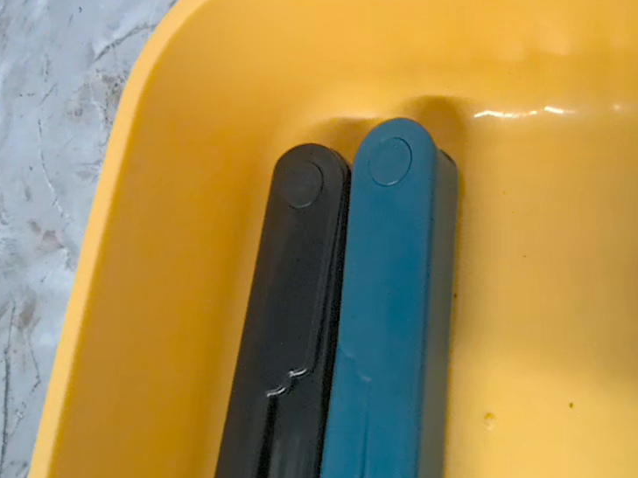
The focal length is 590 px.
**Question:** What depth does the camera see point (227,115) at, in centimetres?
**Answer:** about 22.1 centimetres

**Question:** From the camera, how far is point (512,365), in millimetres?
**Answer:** about 186 millimetres

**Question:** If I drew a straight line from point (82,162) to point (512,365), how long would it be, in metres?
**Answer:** about 0.238 metres

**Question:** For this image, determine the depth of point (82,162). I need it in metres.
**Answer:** about 0.327 metres

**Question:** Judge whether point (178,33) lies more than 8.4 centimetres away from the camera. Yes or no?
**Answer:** yes

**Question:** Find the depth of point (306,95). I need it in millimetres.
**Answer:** about 228 millimetres

